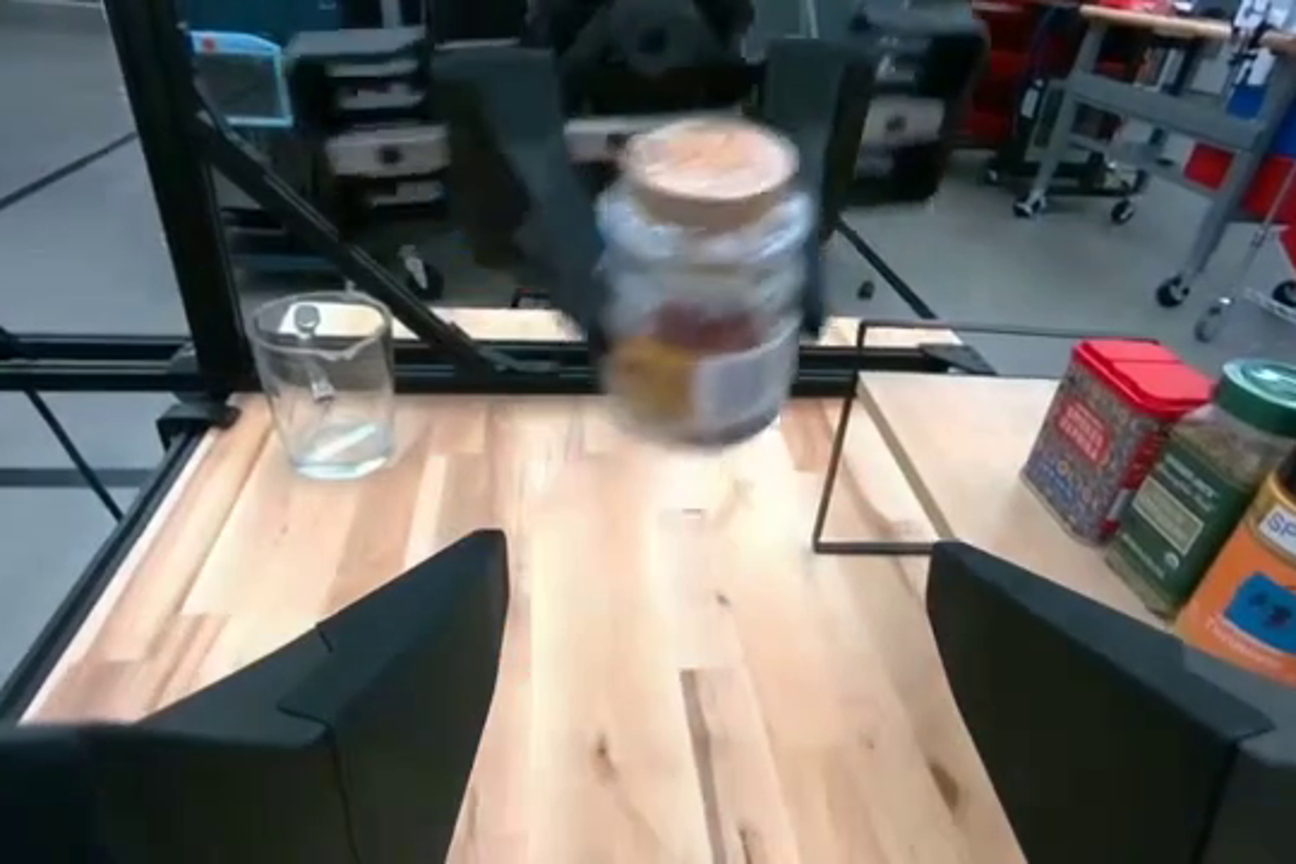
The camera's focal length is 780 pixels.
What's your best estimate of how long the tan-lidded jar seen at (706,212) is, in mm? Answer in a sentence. The object referred to as the tan-lidded jar seen at (706,212) is roughly 64 mm long.
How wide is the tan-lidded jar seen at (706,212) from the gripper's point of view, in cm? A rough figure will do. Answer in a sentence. The real width of the tan-lidded jar seen at (706,212) is roughly 4 cm.
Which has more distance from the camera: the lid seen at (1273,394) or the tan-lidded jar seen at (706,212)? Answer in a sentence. For the tan-lidded jar seen at (706,212) versus the lid seen at (1273,394), the deeper object is the lid.
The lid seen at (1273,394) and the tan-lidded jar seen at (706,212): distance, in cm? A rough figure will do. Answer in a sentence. A straight line from the lid seen at (1273,394) to the tan-lidded jar seen at (706,212) would be 27 cm long.
